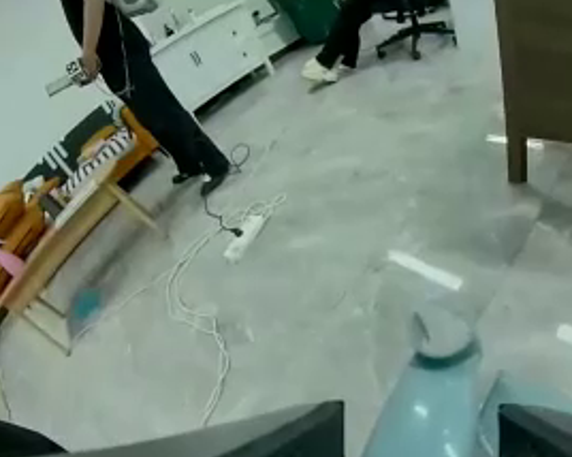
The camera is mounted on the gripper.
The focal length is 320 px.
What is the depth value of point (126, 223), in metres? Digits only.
2.385
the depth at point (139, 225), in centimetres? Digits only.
222.2
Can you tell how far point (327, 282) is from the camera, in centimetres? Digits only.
106.1
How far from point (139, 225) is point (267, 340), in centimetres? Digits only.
152.6
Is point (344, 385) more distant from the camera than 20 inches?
Yes.
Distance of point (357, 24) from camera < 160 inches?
Yes.
